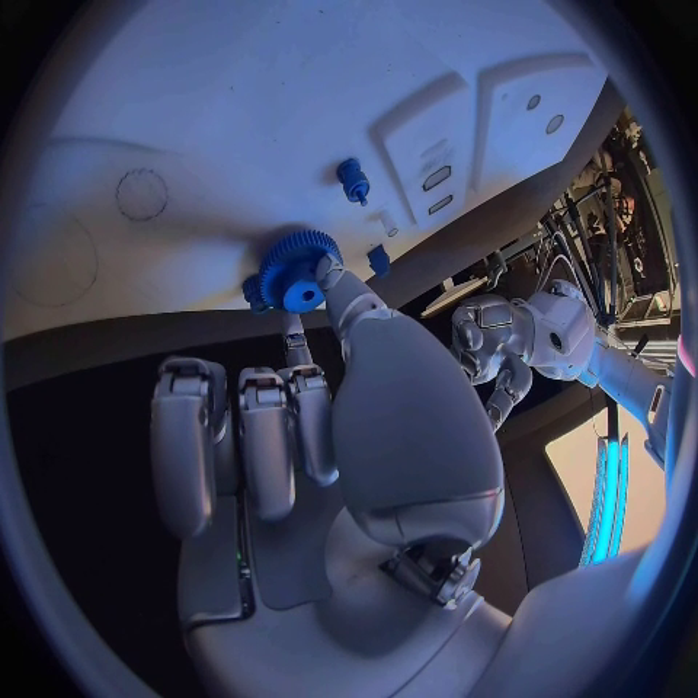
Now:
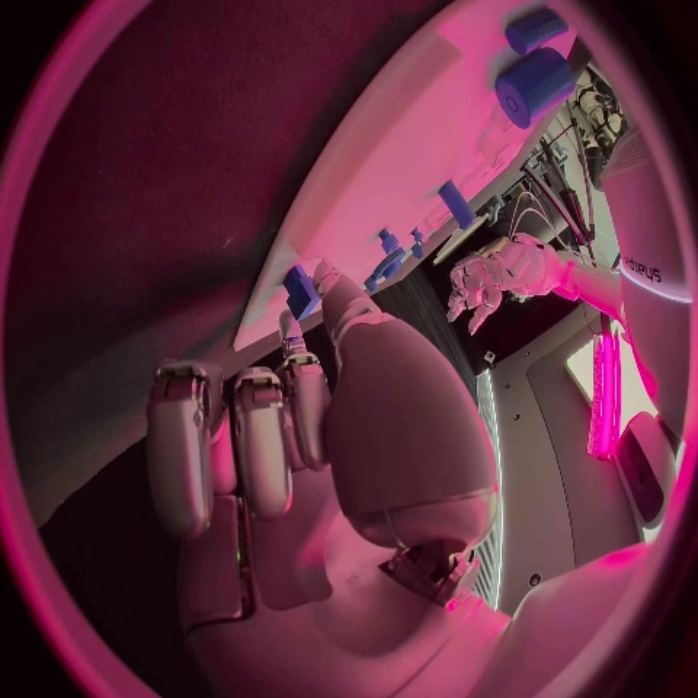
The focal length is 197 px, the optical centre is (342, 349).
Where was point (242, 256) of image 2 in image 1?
moved
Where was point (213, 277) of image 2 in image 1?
moved
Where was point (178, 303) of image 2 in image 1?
moved
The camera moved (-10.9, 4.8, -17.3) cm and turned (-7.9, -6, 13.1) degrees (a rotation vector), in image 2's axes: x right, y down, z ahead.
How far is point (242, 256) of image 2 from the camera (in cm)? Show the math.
Same point in image 1: it moved, so can't triangulate
Estimated depth ≈ 9.0 cm
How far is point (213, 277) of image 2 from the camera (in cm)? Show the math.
Same point in image 1: it moved, so can't triangulate
Estimated depth ≈ 8.4 cm
